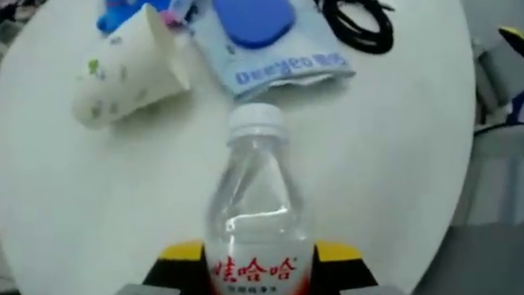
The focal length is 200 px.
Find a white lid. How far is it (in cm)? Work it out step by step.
Position in the image: (258, 119)
Opposite edges: (229, 123), (283, 120)
Span in the image = sqrt((283 - 229)^2 + (123 - 120)^2) = 54 px
Physical span ≈ 2.9 cm
Depth = focal length * physical span / span in the image = 200 * 2.9 / 54 = 10.7 cm
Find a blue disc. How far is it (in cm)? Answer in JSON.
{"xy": [255, 14], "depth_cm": 15.2}
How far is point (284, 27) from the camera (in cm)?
15.1
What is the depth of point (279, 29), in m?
0.15
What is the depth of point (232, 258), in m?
0.08
